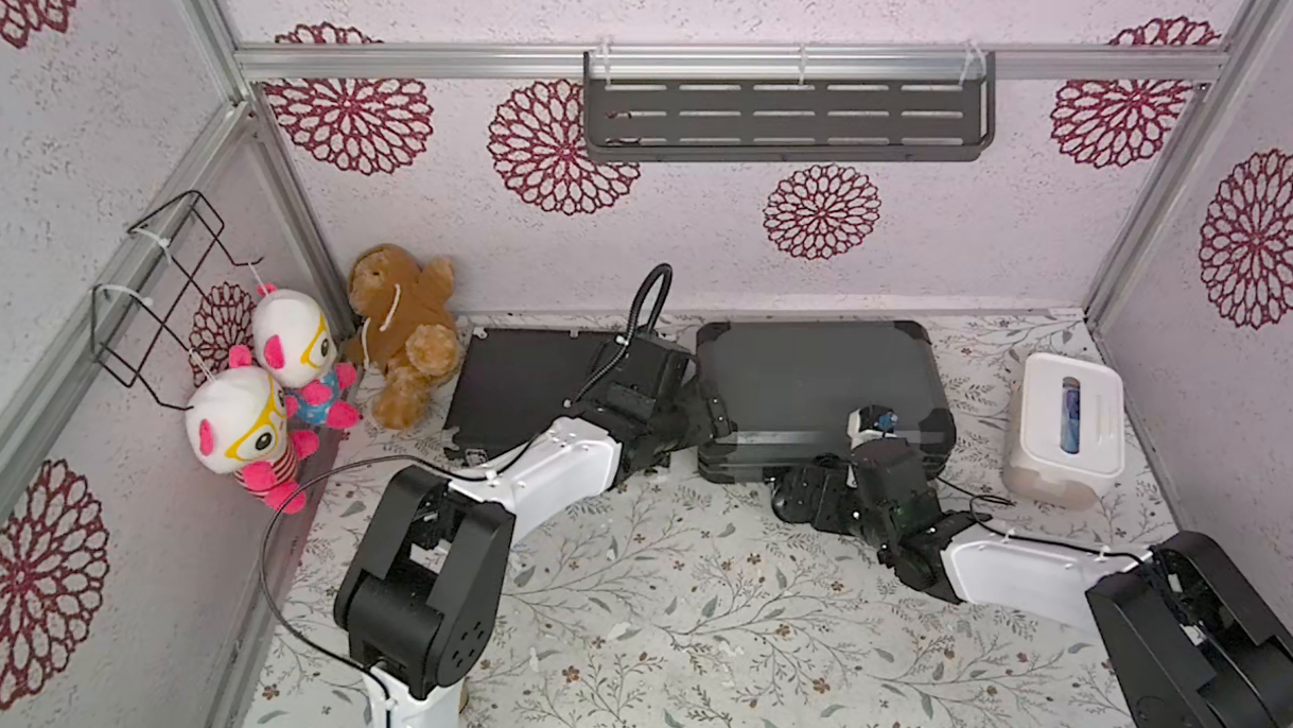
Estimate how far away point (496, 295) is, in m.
1.25
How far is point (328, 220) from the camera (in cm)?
114.0
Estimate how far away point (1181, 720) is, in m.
0.48
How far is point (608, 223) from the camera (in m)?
1.15
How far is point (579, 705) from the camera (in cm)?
86.5
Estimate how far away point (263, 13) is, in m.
0.91
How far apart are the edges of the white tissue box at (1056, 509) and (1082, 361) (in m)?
0.21
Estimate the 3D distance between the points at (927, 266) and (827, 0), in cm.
45.4
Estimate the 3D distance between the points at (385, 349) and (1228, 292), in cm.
111.7
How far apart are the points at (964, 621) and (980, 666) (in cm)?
5.4
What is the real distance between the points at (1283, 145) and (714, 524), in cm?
79.6
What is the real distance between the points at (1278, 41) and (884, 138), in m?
0.45
